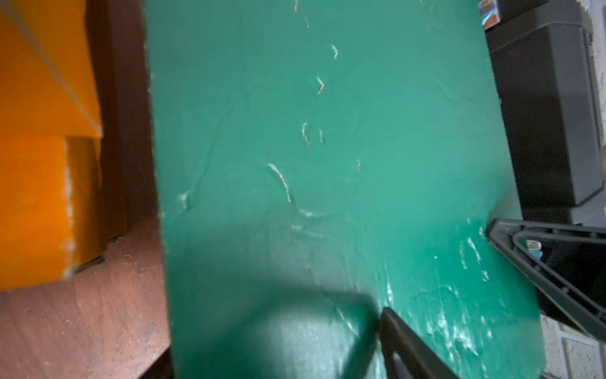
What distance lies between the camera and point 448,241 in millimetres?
126

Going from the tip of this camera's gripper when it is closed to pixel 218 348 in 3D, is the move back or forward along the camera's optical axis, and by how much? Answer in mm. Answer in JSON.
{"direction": "back", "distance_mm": 27}

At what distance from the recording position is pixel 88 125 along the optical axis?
7.2 cm

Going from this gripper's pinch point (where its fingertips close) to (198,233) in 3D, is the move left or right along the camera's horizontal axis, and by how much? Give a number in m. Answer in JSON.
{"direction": "left", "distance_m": 0.032}

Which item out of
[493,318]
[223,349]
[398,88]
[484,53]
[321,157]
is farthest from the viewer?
[484,53]

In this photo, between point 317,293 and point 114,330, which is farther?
point 114,330

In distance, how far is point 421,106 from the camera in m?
0.14

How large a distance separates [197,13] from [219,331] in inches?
3.87

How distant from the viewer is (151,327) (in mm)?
155

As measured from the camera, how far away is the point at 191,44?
0.228ft

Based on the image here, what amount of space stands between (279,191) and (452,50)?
0.18 metres

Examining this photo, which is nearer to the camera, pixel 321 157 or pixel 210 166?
pixel 210 166

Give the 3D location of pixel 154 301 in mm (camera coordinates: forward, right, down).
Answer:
(157, -107, 74)

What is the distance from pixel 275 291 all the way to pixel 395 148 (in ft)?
0.31

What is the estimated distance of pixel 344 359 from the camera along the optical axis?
9.0 cm

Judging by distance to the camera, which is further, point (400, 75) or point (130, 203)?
point (130, 203)

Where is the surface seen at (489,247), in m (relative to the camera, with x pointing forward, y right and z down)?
(0.153, 0.137, 0.036)

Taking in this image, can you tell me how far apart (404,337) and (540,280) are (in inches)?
5.88

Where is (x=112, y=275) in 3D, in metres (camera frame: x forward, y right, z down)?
(0.145, -0.128, 0.052)

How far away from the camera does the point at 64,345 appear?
13.2cm

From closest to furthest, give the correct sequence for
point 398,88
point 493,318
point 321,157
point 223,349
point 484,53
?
1. point 223,349
2. point 321,157
3. point 398,88
4. point 493,318
5. point 484,53

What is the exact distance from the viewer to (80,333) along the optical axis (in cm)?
13.6

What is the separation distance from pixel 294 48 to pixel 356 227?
0.255ft

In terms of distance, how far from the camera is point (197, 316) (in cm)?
6.6

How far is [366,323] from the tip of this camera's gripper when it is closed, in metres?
0.03

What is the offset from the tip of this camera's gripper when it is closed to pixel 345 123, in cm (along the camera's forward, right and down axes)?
(0.6, 2.2, -8.1)

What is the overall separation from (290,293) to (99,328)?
150mm
